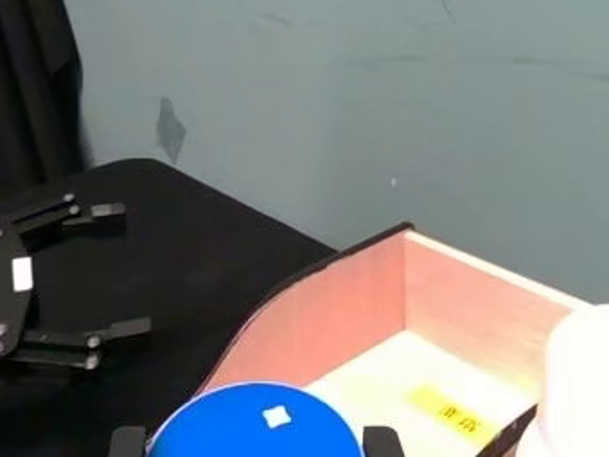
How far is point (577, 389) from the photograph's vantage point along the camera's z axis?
0.523ft

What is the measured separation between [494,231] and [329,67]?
173 mm

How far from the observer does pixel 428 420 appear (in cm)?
29.8

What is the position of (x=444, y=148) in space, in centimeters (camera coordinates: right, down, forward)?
(9.0, -5.2, 47.4)

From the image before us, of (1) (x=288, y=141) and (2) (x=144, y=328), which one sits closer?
(2) (x=144, y=328)

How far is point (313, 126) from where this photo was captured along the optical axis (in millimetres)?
576

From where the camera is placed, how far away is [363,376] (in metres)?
0.324

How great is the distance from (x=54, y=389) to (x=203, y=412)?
335mm

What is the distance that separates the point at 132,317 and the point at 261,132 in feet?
0.688

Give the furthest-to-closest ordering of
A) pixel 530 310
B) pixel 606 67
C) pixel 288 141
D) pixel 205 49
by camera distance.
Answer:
pixel 205 49 > pixel 288 141 > pixel 606 67 > pixel 530 310

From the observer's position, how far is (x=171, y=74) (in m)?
0.731

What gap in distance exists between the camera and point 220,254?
0.608 m

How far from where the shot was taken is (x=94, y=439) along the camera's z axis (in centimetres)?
41.4

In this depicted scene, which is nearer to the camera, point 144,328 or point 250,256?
point 144,328

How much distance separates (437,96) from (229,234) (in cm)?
25.1

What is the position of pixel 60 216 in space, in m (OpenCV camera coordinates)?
(-0.127, -0.006, 0.356)

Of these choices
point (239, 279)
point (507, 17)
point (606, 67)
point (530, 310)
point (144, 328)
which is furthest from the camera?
point (239, 279)

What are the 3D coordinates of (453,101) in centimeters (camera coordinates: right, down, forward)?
(9.2, -7.9, 45.5)

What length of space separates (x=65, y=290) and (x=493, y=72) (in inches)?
14.52

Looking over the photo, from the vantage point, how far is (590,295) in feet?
1.406

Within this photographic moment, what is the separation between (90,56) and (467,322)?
70.9cm

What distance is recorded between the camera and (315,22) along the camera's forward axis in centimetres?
52.9

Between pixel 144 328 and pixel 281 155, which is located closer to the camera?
pixel 144 328
